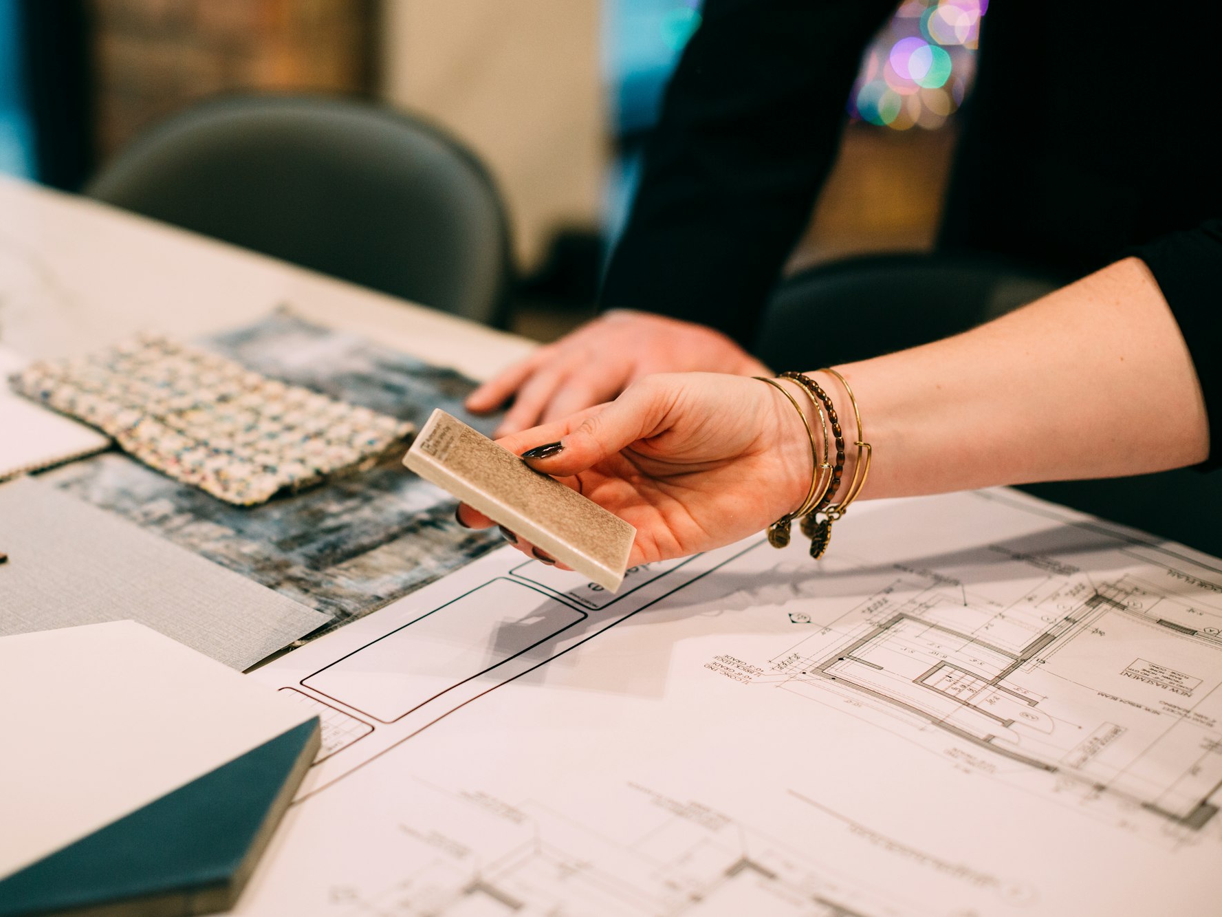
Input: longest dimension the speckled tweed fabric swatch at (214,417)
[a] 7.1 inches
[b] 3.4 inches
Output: [a] 7.1 inches
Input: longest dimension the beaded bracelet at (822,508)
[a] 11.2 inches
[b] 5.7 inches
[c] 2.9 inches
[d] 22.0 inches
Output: [c] 2.9 inches
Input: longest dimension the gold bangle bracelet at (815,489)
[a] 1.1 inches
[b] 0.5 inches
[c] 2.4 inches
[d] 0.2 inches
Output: [c] 2.4 inches
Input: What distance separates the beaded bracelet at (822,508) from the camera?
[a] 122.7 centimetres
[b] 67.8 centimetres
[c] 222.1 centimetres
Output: [b] 67.8 centimetres
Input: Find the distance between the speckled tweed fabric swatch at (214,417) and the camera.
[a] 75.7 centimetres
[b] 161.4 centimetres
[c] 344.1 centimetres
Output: [a] 75.7 centimetres
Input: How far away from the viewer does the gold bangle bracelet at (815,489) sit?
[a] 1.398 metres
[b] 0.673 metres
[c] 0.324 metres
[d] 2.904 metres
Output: [b] 0.673 metres
